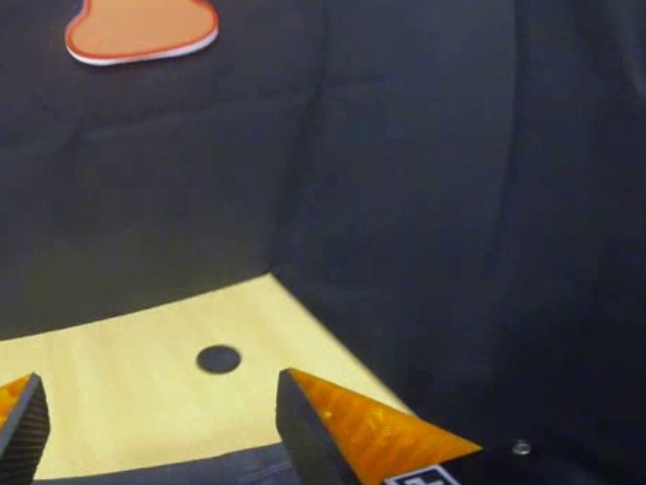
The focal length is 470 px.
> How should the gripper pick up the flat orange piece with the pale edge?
Close the jaws gently on its edges and lift it slowly so it doesn't slip.
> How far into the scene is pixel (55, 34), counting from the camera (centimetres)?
Around 35.5 centimeters.
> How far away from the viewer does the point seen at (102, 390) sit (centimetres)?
Around 45.0 centimeters.
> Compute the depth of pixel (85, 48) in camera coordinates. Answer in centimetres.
Around 38.0 centimeters.
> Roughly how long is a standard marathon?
About 42 kilometres
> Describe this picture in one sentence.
Orange-tipped gripper jaws are in front of a pale yellow surface with a dark round spot, surrounded by dark fabric with a flat orange piece near the top.
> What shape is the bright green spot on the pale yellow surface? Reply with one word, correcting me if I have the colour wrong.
Black
